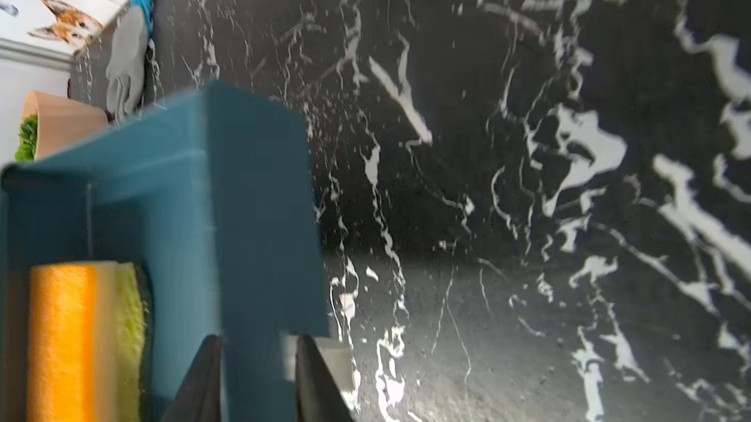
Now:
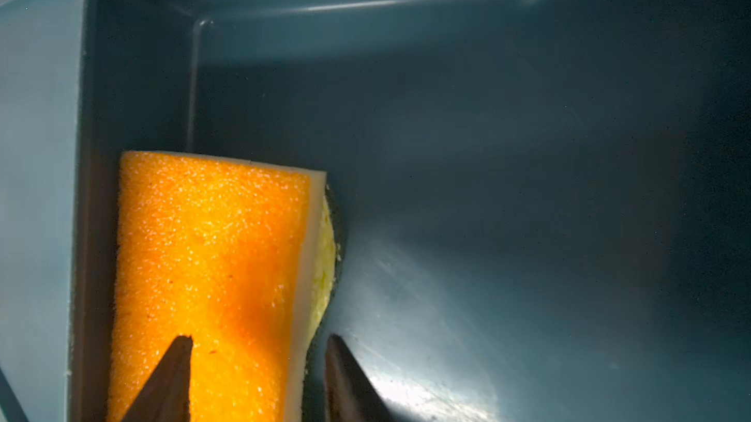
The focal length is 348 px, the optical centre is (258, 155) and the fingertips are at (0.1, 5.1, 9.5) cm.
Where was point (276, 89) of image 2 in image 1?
[129, 212]
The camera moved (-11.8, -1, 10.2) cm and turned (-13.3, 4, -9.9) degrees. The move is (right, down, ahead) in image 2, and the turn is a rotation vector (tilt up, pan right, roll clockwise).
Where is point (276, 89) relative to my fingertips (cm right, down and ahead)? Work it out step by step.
Match in image 1: (129, 212)
Lens distortion: small
Corrected for the turn = (129, 212) rotated by (13.3, -4, 9.9) degrees = (100, 106)
Disparity in x = 100 - 276 = -176 px
Pixels from centre = 100 - 258 = -158 px
Depth = (focal length * move right - pixels from centre * move ahead) / disparity = (348 * (-11.8) - (-158) * 10.2) / (-176) = (-4106.4 - (-1611.6)) / (-176) = -2494.8 / (-176) = 14.2 cm
Right of the camera ~ 0.7 cm
Down from the camera ~ -2.5 cm
From the fingertips = (right, down, depth) - fingertips = (0.7, -2.5, 14.2) - (0.1, 5.1, 9.5) = (0.6, -7.6, 4.7) cm
Between the fingers? no
